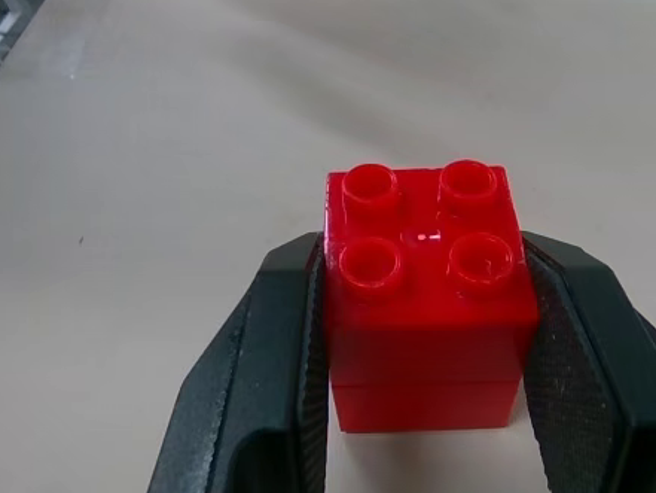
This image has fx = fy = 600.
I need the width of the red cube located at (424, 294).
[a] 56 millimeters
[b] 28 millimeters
[b] 28 millimeters

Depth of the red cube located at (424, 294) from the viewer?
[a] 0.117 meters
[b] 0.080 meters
[b] 0.080 meters

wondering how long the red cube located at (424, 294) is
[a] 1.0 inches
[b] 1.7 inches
[b] 1.7 inches

